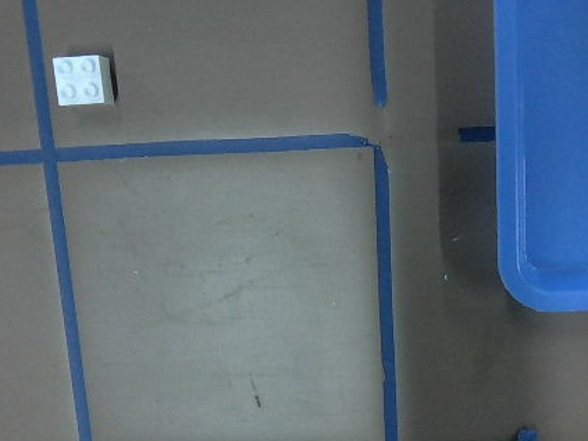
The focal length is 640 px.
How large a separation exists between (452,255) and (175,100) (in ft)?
0.75

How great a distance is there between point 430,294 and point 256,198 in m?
0.15

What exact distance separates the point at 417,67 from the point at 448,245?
0.13m

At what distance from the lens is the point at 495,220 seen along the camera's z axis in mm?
459

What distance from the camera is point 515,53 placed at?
1.357 ft

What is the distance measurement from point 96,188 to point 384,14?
242mm

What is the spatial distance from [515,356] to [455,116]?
0.608 feet

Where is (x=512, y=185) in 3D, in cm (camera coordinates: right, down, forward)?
(14.6, -2.4, 42.4)

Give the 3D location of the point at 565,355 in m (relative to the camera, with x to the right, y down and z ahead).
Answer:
(0.204, 0.101, 0.466)

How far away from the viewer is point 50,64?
48.1cm

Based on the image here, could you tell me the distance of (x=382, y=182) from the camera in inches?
18.32

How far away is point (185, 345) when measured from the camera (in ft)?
1.64

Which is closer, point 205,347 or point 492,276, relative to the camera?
point 492,276

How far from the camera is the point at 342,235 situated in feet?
1.55

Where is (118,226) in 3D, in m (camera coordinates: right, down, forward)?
(-0.129, 0.005, 0.492)

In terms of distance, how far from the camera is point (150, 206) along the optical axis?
48.7 cm

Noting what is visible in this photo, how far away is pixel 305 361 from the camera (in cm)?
49.0

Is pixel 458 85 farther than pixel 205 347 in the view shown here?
No

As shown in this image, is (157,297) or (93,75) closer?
(93,75)

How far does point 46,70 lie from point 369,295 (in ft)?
0.93

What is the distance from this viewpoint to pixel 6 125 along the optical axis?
491mm
